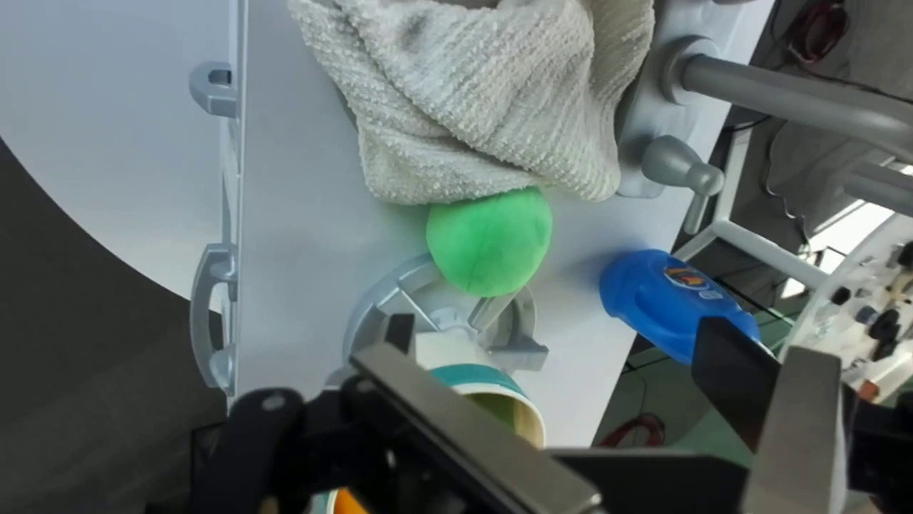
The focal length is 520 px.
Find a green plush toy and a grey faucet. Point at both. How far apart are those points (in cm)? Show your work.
Green plush toy: pixel (491, 242), depth ≈ 25.6 cm
Grey faucet: pixel (792, 93), depth ≈ 24.2 cm
Difference in the image plane ≈ 15.4 cm
Depth difference = 25.6 − 24.2 = 1.4 cm
Total distance = √(difference in the image plane² + depth difference²) = √(15.4² + 1.4²) = 15.5 cm
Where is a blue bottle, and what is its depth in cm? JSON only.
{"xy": [660, 296], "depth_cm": 33.0}
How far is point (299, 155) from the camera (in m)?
0.252
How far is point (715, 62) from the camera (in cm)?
27.9
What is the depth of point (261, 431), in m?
0.092
